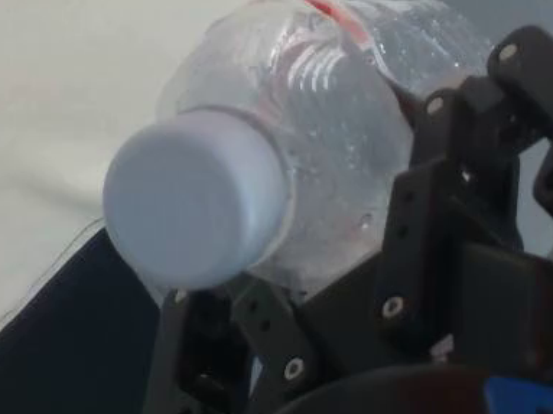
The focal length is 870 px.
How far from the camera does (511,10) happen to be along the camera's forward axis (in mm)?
1096

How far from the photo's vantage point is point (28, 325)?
0.90m

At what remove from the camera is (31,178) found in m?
0.57

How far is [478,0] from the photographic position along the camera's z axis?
3.642ft

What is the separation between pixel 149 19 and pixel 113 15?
0.03 m

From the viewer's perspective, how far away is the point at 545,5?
1080mm

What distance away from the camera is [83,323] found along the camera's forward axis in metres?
1.03

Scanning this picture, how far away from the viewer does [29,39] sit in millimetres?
444

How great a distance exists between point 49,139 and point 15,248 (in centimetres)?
14.3

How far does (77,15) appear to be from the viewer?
45.3 centimetres

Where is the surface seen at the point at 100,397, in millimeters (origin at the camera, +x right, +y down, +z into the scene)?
(-233, 252, 1144)

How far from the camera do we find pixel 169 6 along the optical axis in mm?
503

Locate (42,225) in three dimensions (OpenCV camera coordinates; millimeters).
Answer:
(-175, 14, 650)

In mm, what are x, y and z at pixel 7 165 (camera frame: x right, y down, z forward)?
(-166, -26, 540)

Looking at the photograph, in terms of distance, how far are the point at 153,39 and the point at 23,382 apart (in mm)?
672
